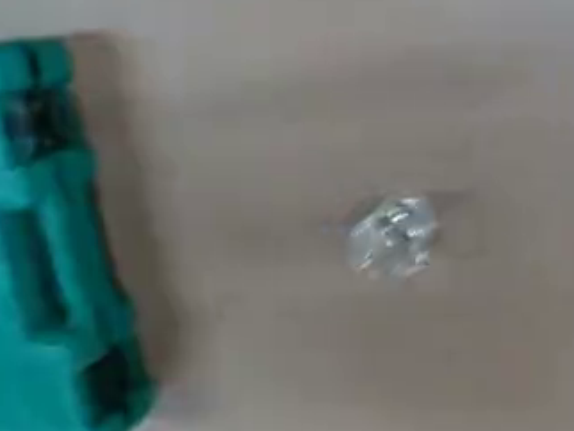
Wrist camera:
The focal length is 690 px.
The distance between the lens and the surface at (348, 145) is 51.5 cm.
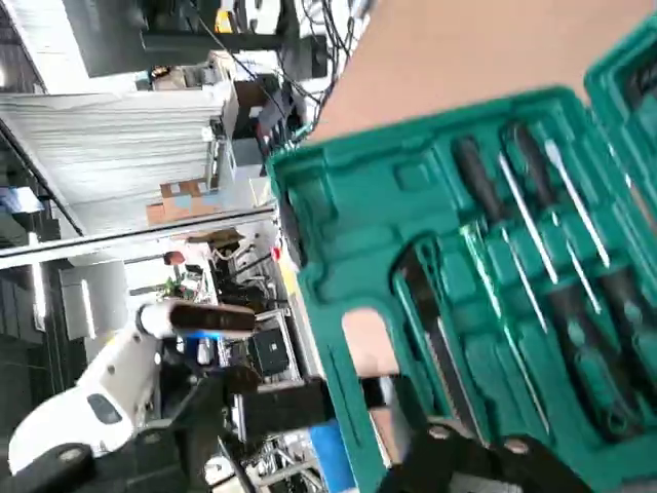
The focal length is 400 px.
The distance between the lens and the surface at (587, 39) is 34.0 cm.
